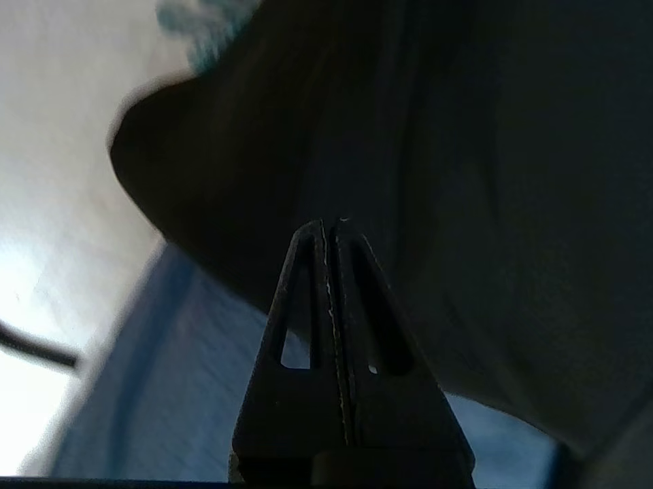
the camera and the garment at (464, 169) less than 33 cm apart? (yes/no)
yes
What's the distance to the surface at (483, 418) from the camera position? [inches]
around 8.4 in
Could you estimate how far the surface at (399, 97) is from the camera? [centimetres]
around 18.0 cm
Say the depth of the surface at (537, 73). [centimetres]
around 17.3 cm
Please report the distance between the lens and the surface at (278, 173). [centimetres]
around 19.2 cm
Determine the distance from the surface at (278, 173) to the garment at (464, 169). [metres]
around 0.077 m
